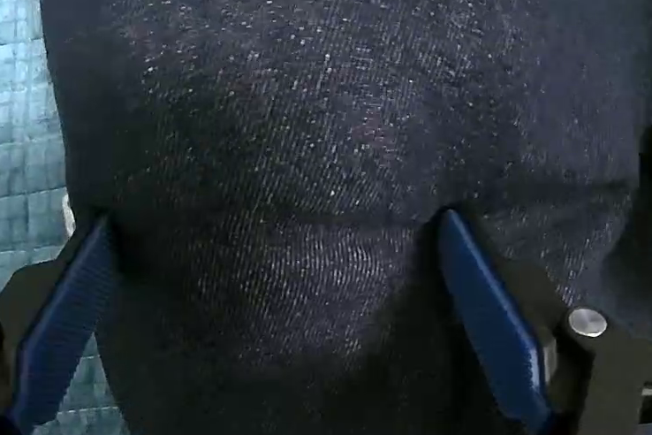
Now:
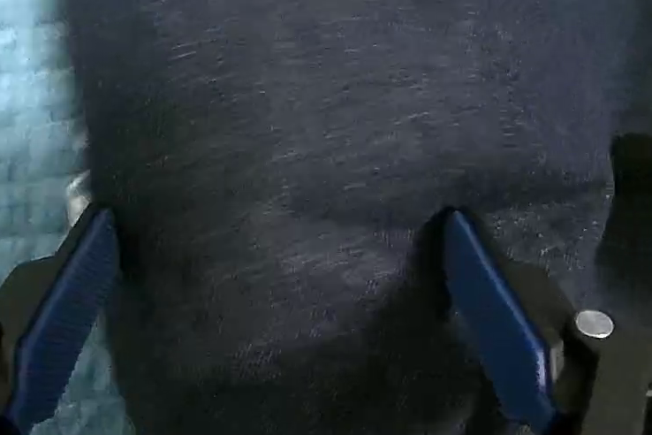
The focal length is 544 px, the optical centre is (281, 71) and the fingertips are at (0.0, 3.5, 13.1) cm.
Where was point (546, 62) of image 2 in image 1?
[549, 54]
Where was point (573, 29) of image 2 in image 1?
[584, 14]
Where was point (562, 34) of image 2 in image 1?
[570, 20]
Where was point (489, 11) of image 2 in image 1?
[485, 2]
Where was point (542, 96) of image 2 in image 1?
[543, 92]
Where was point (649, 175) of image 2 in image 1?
out of view
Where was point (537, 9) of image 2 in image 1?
out of view
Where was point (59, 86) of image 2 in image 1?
[54, 98]
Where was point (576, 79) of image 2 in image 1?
[582, 70]
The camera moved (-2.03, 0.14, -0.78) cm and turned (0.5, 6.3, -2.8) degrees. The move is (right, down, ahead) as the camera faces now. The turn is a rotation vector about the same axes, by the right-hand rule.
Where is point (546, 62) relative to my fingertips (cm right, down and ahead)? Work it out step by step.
In image 1: (549, 54)
Lens distortion: noticeable, but triangulation still works here
Without the rotation = (549, 54) rotated by (-0.5, -6.3, 2.8) degrees = (479, 71)
Shift in x = 479 - 546 = -67 px
Pixels from centre = 479 - 281 = 198 px
Depth = (focal length * move right - pixels from centre * move ahead) / shift = (544 * (-2.03) - 198 * (-0.78)) / (-67) = (-1104.32 - (-154.44)) / (-67) = -949.88 / (-67) = 14.2 cm
Right of the camera ~ 7.6 cm
Down from the camera ~ -0.3 cm
From the fingertips = (right, down, depth) - fingertips = (7.6, -0.3, 14.2) - (0.0, 3.5, 13.1) = (7.6, -3.8, 1.1) cm
Would the fingertips close on that exact spot? no
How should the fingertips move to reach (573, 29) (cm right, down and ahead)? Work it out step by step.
In image 1: (584, 14)
Lens distortion: noticeable, but triangulation still works here
Without the rotation = (584, 14) rotated by (-0.5, -6.3, 2.8) degrees = (512, 34)
Shift in x = 512 - 573 = -61 px
Pixels from centre = 512 - 281 = 231 px
Depth = (focal length * move right - pixels from centre * move ahead) / shift = (544 * (-2.03) - 231 * (-0.78)) / (-61) = (-1104.32 - (-180.18)) / (-61) = -924.14 / (-61) = 15.1 cm
Right of the camera ~ 9.1 cm
Down from the camera ~ -1.3 cm
From the fingertips = (right, down, depth) - fingertips = (9.1, -1.3, 15.1) - (0.0, 3.5, 13.1) = (9.1, -4.8, 2.0) cm
Would the fingertips close on that exact spot? no
